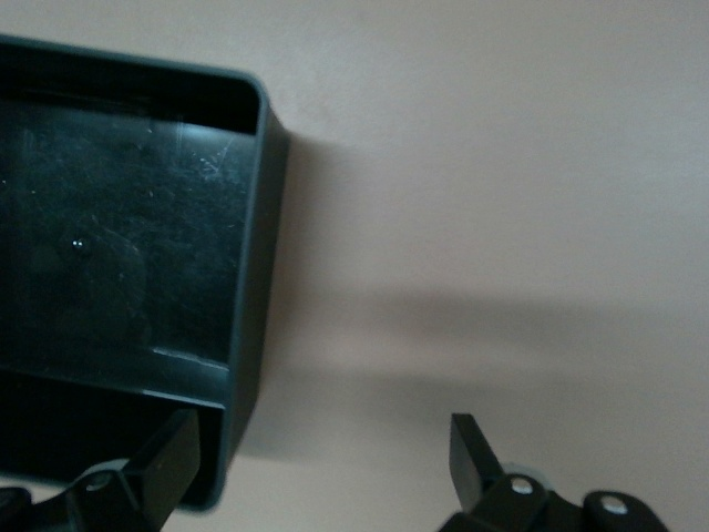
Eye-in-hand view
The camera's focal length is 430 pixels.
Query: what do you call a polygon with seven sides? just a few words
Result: a heptagon
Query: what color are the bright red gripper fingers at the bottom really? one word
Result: black
Query: Tell which is farther away: the box wall located at (246, 277) or pixel (442, 415).
Result: pixel (442, 415)
Query: Distance of pixel (63, 358) from camera < 70 centimeters?
Result: yes
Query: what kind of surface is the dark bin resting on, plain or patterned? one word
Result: plain
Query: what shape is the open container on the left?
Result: rectangular with rounded corners
Query: Please determine how far apart pixel (63, 358) and the box wall located at (246, 277) are.
Result: 21.2 centimeters
Query: I'd like to know the distance between pixel (442, 415) and pixel (153, 129).
Result: 30.4 centimeters
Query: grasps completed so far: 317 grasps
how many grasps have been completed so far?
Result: 317 grasps have been completed so far.
